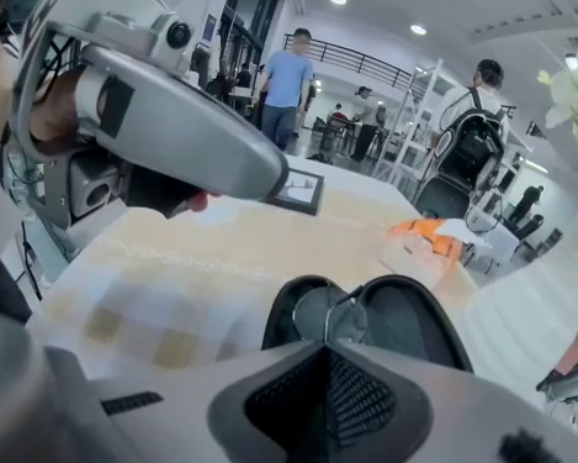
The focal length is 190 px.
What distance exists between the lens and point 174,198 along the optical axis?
110 millimetres

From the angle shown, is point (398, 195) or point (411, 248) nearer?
point (411, 248)

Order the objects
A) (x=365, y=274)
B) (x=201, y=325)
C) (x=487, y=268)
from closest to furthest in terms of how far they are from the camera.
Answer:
1. (x=201, y=325)
2. (x=365, y=274)
3. (x=487, y=268)

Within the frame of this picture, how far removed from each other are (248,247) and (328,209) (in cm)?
19.0

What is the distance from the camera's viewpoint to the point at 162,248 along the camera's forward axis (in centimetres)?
21.0

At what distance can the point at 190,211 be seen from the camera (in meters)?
0.28

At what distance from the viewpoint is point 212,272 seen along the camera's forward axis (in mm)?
196

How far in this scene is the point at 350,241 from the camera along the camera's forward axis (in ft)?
0.92

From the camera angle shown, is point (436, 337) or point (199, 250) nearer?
point (436, 337)

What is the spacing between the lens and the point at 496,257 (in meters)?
1.50

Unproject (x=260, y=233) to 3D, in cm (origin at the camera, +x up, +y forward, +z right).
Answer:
(-0.3, 26.2, -3.9)

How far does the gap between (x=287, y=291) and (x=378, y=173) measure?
2.96 m

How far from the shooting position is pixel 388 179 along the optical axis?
2.07 m

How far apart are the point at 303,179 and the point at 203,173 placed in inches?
15.52

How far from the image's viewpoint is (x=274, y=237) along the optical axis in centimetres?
25.9

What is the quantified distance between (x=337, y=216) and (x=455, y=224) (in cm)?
21.0

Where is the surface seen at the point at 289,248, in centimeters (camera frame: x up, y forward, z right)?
(-2.3, 24.5, 0.0)
